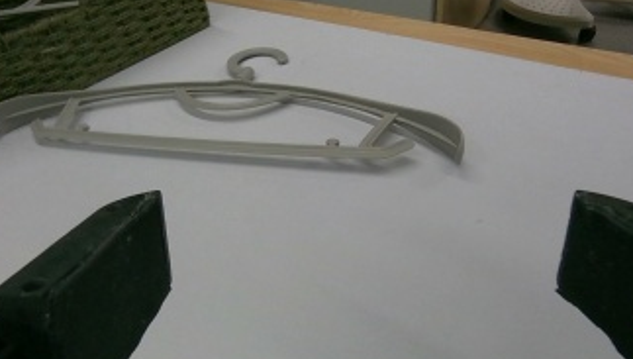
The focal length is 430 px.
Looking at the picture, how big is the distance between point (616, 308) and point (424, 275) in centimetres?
16.1

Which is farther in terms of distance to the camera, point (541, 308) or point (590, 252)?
point (541, 308)

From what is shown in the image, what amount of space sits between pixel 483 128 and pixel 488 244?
0.388 ft

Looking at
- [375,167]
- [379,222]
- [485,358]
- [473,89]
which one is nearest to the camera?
[485,358]

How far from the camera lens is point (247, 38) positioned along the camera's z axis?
51.3 cm

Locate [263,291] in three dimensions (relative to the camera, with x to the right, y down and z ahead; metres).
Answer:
(-0.030, 0.063, 0.241)

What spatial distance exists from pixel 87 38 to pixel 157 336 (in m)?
0.347

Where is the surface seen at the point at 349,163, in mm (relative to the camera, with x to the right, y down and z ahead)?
(25, -12, 317)

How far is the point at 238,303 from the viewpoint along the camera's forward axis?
9.34 inches

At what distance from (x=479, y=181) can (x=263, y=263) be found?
15.5 cm

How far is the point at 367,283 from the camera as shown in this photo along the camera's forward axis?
237 mm

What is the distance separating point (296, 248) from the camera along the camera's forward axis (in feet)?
0.860

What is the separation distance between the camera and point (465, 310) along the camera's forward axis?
0.218 meters

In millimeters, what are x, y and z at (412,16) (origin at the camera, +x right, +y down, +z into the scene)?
(345, -583, 1516)

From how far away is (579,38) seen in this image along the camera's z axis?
1.639 metres

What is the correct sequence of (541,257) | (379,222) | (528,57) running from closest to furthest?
(541,257) < (379,222) < (528,57)

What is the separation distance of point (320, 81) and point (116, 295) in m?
0.365

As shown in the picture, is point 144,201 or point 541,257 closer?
point 144,201

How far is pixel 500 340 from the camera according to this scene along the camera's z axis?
0.204 metres

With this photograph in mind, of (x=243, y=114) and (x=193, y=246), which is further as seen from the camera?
(x=243, y=114)

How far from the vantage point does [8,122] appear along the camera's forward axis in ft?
1.315

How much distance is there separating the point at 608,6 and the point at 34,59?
2.190 m

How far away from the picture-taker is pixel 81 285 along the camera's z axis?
0.202 feet
